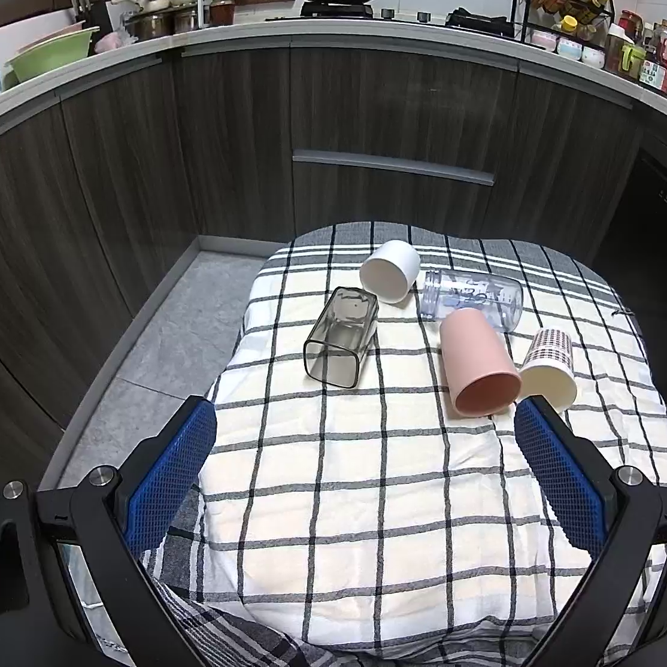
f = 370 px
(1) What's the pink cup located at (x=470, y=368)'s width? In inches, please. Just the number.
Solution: 2.6
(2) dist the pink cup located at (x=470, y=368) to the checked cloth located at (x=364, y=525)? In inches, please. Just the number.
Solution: 6.9
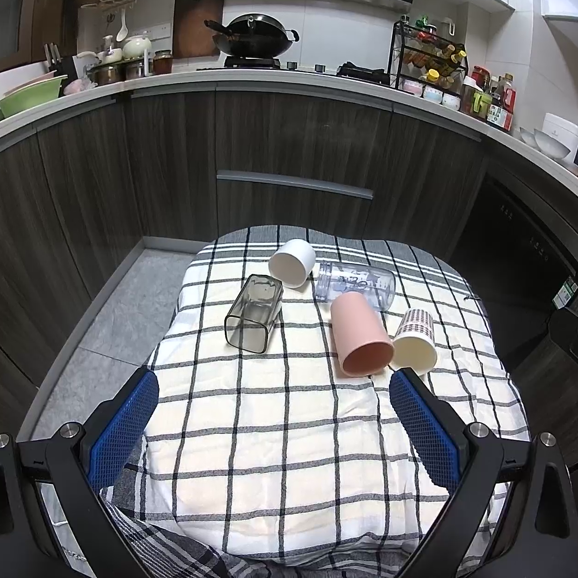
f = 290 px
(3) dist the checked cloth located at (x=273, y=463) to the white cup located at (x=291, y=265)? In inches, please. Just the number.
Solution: 11.6
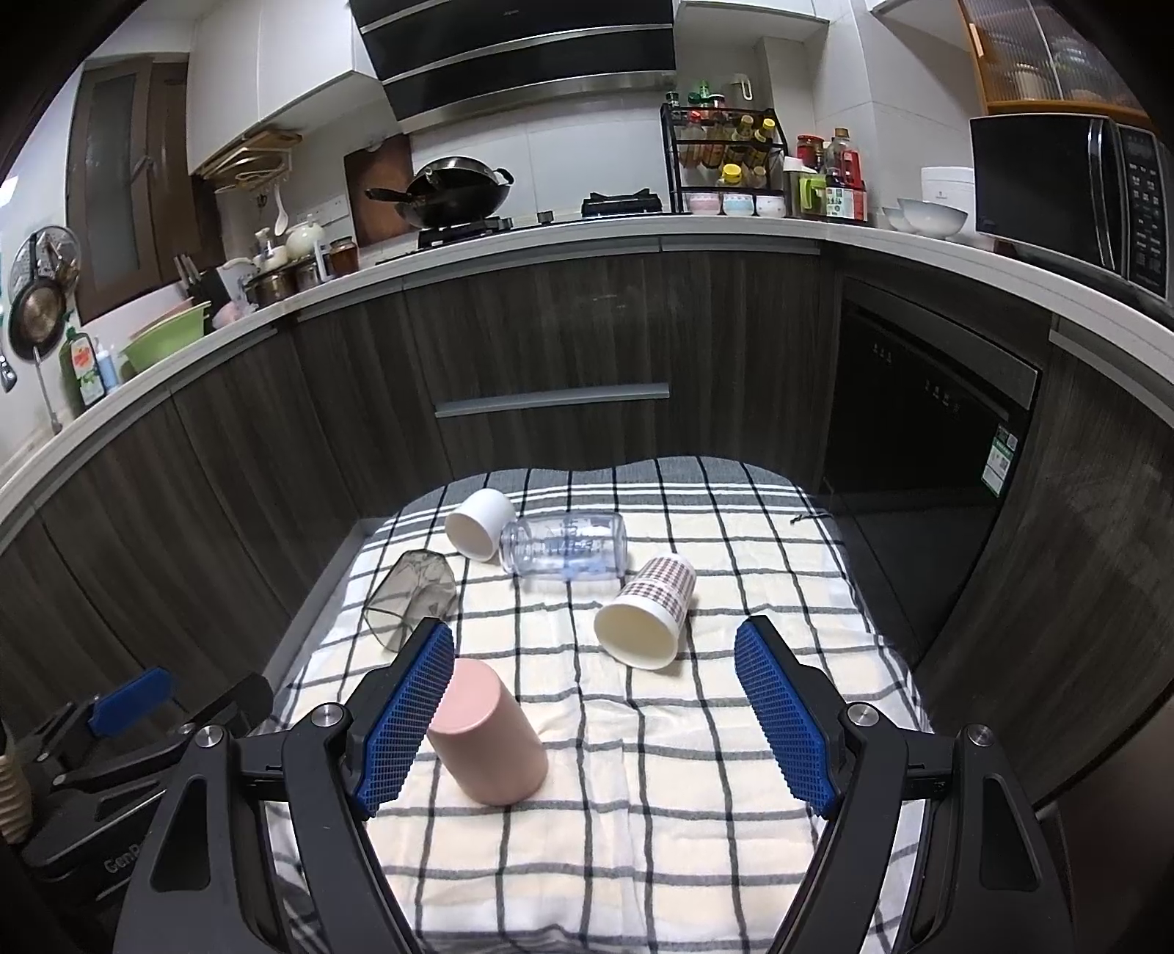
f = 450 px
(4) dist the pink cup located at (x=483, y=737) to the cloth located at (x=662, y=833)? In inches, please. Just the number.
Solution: 5.6
